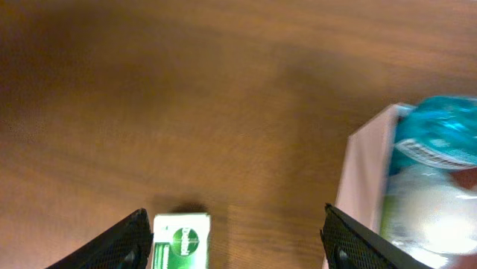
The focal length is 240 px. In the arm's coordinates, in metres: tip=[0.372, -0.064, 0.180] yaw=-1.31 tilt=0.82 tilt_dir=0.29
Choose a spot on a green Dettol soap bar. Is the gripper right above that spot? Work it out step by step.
Green Dettol soap bar: at (181, 229)
Spot straight below the gripper: (242, 225)
Gap right in the image ≈ -0.061 m
Gap up in the image ≈ -0.004 m
Image right, in the arm's axes = (cos(yaw), sin(yaw)) = (cos(-1.31), sin(-1.31)) = (0.258, -0.966)
Image up, in the arm's axes = (-sin(yaw), cos(yaw)) = (0.966, 0.258)
Move = gap right · image right + gap up · image up = -0.061 · (0.258, -0.966) + (-0.004) · (0.966, 0.258) = (-0.020, 0.058) m
Target = tip + move = (0.372, -0.064) + (-0.020, 0.058) = (0.352, -0.006) m
Distance to move = √((-0.020)² + 0.058²) = 0.061 m
Lined up (within 0.02 m)? 0.061 ≥ 0.02, so no
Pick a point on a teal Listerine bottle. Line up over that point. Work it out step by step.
Teal Listerine bottle: at (436, 131)
Spot straight below the gripper: (242, 225)
Gap right in the image ≈ 0.140 m
Gap up in the image ≈ 0.061 m
Image right, in the arm's axes = (cos(yaw), sin(yaw)) = (cos(-1.31), sin(-1.31)) = (0.258, -0.966)
Image up, in the arm's axes = (-sin(yaw), cos(yaw)) = (0.966, 0.258)
Move = gap right · image right + gap up · image up = 0.140 · (0.258, -0.966) + 0.061 · (0.966, 0.258) = (0.095, -0.120) m
Target = tip + move = (0.372, -0.064) + (0.095, -0.120) = (0.467, -0.184) m
Distance to move = √(0.095² + (-0.120)²) = 0.153 m
Lined up before moving (within 0.02 m)? 0.153 ≥ 0.02, so no
